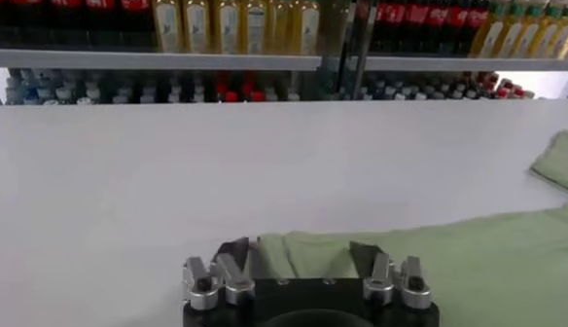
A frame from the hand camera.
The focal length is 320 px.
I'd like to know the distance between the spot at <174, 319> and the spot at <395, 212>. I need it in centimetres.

Somewhere around 19.4 cm.

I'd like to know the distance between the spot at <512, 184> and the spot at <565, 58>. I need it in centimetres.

Somewhere around 118.3 cm.

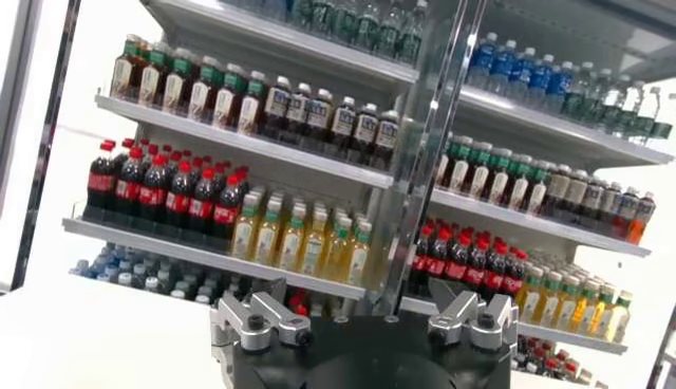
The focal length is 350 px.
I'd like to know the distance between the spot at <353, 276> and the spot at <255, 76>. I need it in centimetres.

Somewhere around 67.7 cm.

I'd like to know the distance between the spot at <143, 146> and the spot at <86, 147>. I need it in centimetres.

Somewhere around 55.9 cm.

